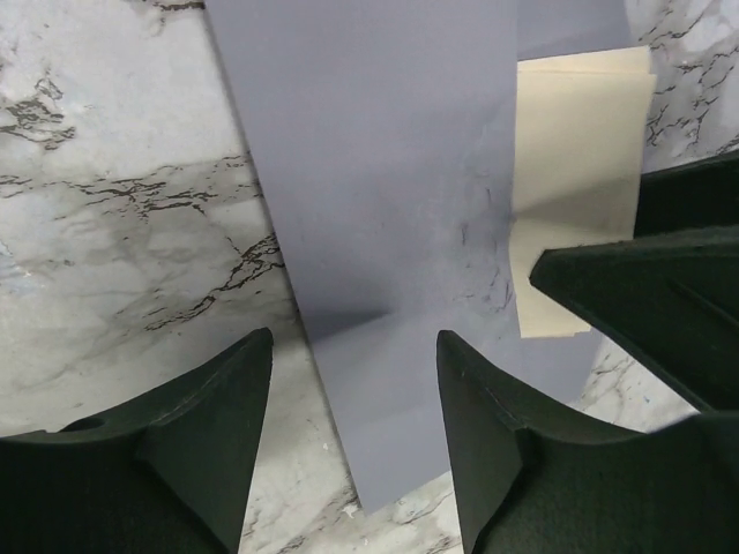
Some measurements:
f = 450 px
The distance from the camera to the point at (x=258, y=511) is 18.2cm.
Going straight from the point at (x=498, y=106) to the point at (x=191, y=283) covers 11.8cm.
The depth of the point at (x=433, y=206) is 16.2cm.
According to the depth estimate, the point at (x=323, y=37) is 12.5cm from the camera.
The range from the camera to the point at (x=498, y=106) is 15.7cm.
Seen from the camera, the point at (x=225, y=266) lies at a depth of 13.8cm.
